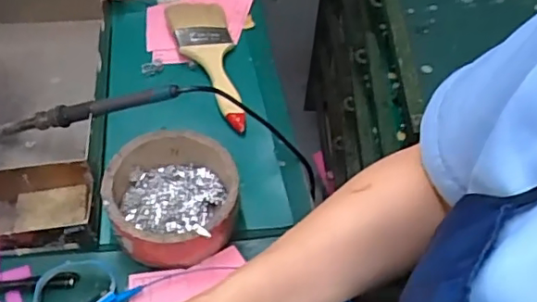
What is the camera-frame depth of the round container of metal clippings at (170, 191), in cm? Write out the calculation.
Edges: (101, 195), (239, 195)
Real span across the view: about 13.1 cm
Apparent span = 239 - 101 = 138 px
Focal length: about 580 px
Distance from the camera = focal length * real span / apparent span = 580 * 13.1 / 138 = 55.1 cm
